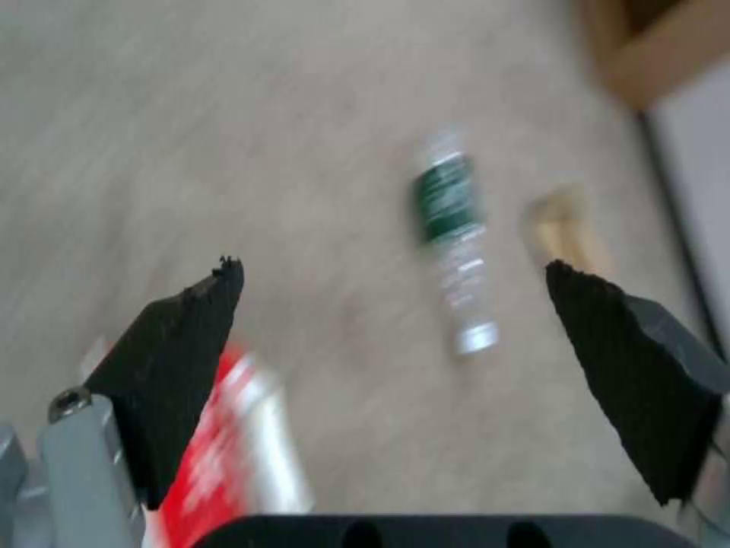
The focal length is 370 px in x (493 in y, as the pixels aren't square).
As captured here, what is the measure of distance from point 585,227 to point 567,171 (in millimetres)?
91

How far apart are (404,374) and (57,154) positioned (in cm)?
26.6

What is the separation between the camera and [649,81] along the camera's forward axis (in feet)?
3.24

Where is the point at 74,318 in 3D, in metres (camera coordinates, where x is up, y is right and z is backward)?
(-0.018, -0.160, -0.201)

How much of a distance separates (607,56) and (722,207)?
19.62 inches

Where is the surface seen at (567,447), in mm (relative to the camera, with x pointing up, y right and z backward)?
(-156, 243, -444)

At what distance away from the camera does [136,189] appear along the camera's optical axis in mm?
231

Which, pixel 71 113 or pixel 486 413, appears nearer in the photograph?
pixel 71 113

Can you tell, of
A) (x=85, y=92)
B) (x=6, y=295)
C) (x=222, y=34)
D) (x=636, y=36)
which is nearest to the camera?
(x=6, y=295)

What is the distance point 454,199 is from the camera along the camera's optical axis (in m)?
0.39

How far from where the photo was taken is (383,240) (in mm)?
340

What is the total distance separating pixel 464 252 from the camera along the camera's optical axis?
15.86 inches

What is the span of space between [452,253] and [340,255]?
0.14 meters

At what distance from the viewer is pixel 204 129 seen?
26.3 cm

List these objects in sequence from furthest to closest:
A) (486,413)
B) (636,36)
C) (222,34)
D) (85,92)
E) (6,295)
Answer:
(636,36) → (486,413) → (222,34) → (85,92) → (6,295)

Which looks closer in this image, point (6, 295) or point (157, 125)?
point (6, 295)

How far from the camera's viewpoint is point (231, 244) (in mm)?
259

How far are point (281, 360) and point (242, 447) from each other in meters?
0.05

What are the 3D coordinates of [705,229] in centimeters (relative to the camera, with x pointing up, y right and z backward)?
(9.4, 93.8, -101.6)

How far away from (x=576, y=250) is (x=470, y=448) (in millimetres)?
323

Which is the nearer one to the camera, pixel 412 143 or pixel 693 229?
pixel 412 143

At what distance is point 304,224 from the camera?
0.29 m

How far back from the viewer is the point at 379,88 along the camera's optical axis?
0.38 metres
